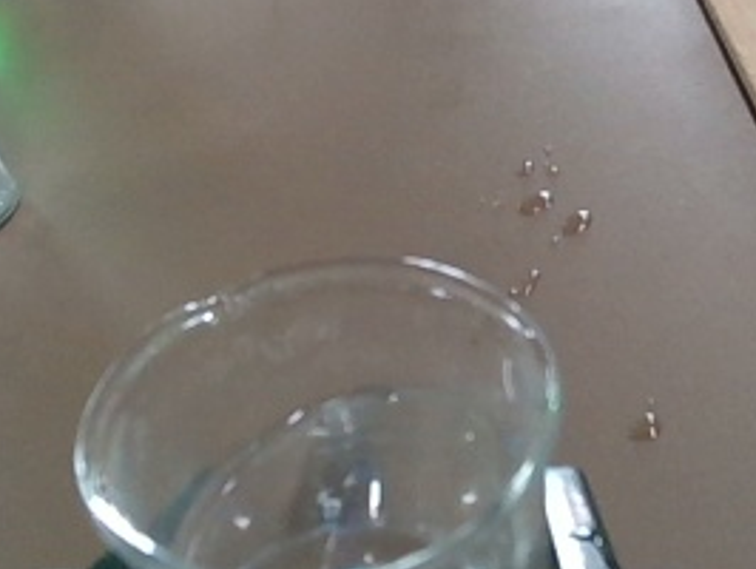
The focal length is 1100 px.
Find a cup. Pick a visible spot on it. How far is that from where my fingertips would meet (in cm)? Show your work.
Where the fingertips would meet: at (389, 525), depth ≈ 16.4 cm
Cup: at (314, 462), depth ≈ 16.1 cm
Forward = object depth - fingertip depth = 16.1 - 16.4 = -0.3 cm
Right of the fingertips ≈ -1.1 cm
Down from the fingertips ≈ -1.0 cm
Straight-line distance = √(forward² + right² + down²) = √((-0.3)² + (-1.1)² + (-1.0)²) = 1.5 cm
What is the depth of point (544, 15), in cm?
62.7
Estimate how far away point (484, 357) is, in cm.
16.8
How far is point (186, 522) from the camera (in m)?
0.141
